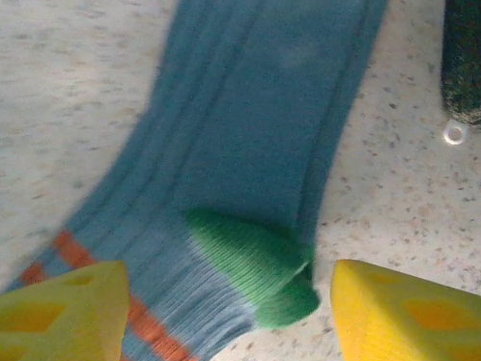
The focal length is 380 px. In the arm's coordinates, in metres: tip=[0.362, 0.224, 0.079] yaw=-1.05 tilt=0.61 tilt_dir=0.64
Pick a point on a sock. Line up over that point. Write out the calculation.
Sock: pixel (207, 203)
Where the gripper would land: (240, 252)
Error right in the image ~ -0.015 m
Error up in the image ~ 0.018 m
Image right, in the arm's axes = (cos(yaw), sin(yaw)) = (cos(-1.05), sin(-1.05)) = (0.498, -0.867)
Image up, in the arm's axes = (-sin(yaw), cos(yaw)) = (0.867, 0.498)
Move = error right * image right + error up * image up = -0.015 * (0.498, -0.867) + 0.018 * (0.867, 0.498) = (0.008, 0.022) m
New position = tip + move = (0.362, 0.224) + (0.008, 0.022) = (0.370, 0.246) m
Length of the move = sqrt(0.008**2 + 0.022**2) = 0.023 m
Lined up before moving (within 0.02 m)? 0.023 >= 0.02, so no
